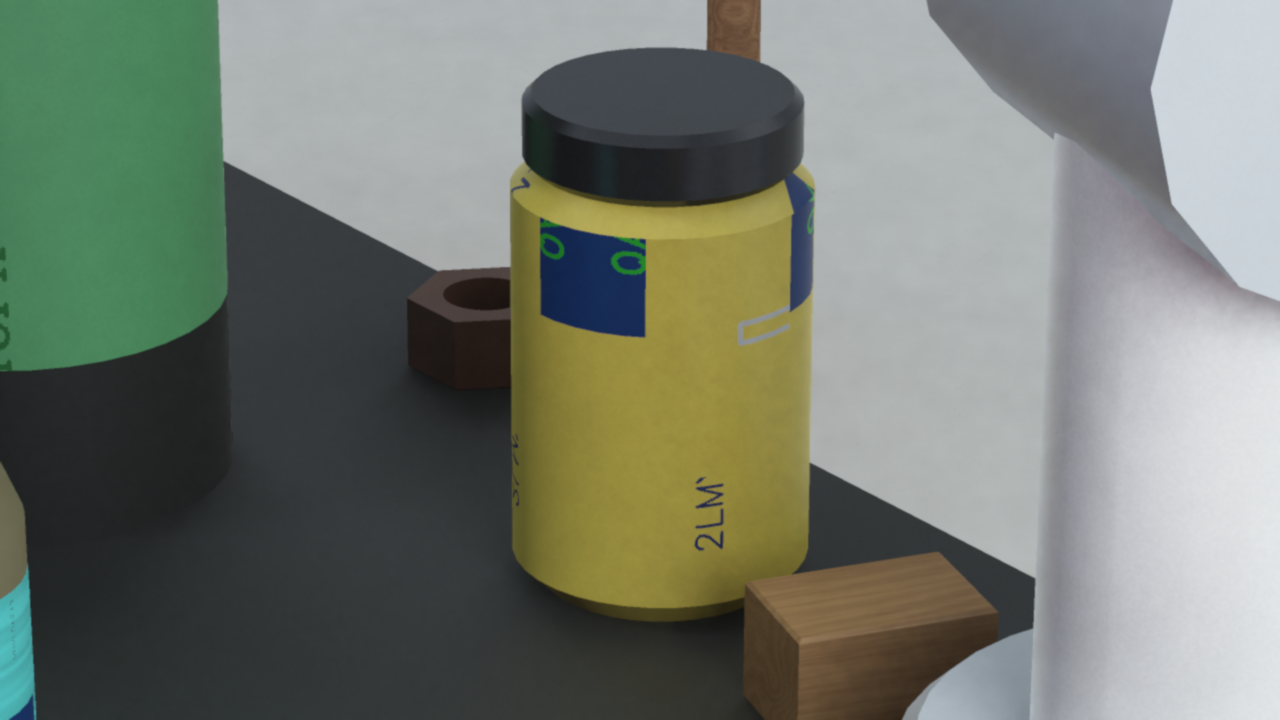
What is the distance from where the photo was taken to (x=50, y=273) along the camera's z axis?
939 mm

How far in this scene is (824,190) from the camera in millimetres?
3236

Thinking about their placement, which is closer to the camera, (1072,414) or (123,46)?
(1072,414)

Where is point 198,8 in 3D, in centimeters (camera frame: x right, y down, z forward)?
(-9.2, -7.3, 94.6)

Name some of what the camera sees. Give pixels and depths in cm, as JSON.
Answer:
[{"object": "block", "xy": [859, 637], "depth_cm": 86.8}, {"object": "nut", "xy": [462, 328], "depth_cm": 103.3}]

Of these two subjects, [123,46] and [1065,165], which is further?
[123,46]

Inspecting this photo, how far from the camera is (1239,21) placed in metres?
0.695

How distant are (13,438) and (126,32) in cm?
9.1

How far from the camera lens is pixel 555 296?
90.4cm

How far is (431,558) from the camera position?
0.957 metres

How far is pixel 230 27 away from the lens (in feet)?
11.688

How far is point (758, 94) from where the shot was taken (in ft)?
2.981

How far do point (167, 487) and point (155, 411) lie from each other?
0.019m

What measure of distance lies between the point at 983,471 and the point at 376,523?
1.836 m

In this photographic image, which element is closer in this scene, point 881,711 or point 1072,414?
point 1072,414

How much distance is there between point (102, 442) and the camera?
3.144 feet

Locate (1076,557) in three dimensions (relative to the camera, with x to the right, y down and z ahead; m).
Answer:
(0.074, 0.034, 0.774)

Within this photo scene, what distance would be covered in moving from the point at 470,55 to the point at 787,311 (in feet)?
8.556
